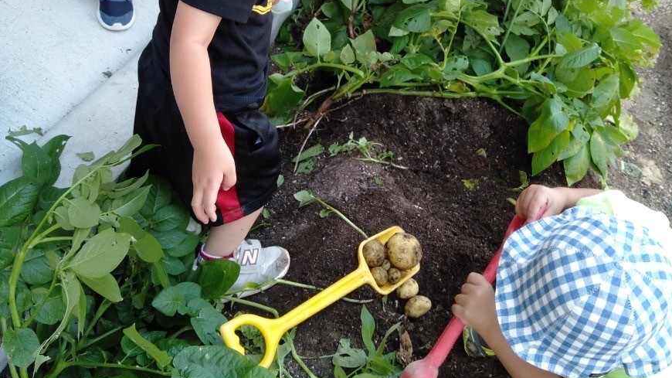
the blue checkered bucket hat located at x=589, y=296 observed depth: 1.28 m
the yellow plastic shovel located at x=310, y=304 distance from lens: 1.44 m
